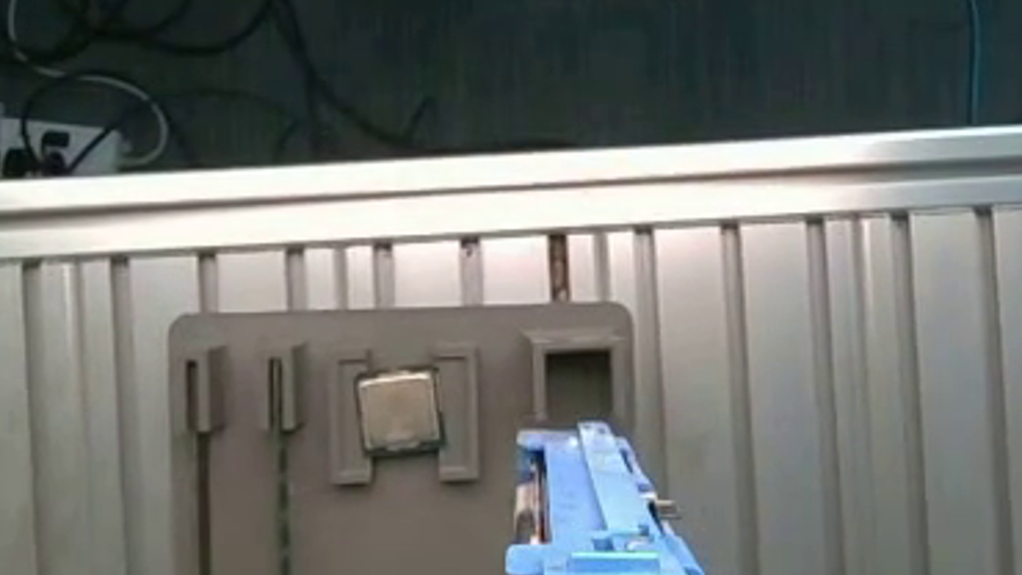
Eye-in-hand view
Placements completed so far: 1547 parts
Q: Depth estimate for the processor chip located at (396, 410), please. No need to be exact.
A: 48 cm.
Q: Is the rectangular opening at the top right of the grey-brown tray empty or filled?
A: Empty
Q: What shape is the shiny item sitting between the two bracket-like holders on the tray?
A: Square
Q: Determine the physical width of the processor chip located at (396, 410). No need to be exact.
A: 3 cm.
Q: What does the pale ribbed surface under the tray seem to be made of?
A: Metal
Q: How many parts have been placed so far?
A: 1547 parts
